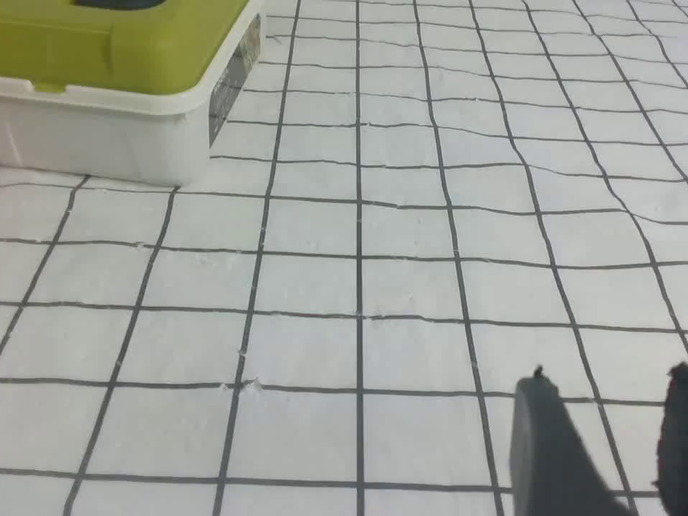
**Question:** Give the depth of pixel (x=50, y=40) relative to the camera. Answer in cm.
**Answer:** 35.0 centimetres

**Question:** I want to know how far pixel (x=236, y=234) is from pixel (x=31, y=415). Answer in cm.
**Answer:** 14.8 centimetres

**Question:** is pixel (x=684, y=350) nearer to camera compared to pixel (x=236, y=234)
Reply YES or NO.
**Answer:** YES

